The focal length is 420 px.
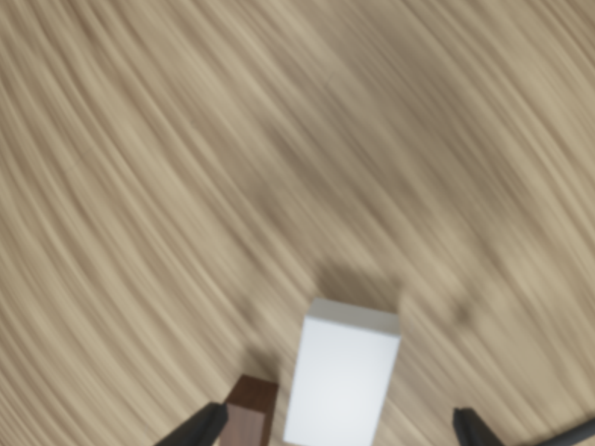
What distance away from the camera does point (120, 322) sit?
20.0 centimetres

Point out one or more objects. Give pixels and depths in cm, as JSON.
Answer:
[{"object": "block", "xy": [341, 377], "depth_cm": 15.3}]

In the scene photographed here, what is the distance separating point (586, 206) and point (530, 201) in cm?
2.8

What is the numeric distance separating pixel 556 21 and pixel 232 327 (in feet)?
0.66

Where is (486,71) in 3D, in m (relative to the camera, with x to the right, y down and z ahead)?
(0.077, -0.065, 0.157)

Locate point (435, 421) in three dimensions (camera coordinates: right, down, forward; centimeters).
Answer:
(6.2, 9.3, 17.5)

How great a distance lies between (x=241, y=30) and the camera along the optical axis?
17.5cm

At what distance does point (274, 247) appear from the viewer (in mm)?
181

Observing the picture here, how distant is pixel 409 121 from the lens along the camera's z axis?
0.17 m

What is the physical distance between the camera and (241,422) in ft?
0.53

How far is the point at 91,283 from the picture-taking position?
7.94 inches

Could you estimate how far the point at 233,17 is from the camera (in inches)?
6.89

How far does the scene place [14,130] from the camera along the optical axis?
0.20m
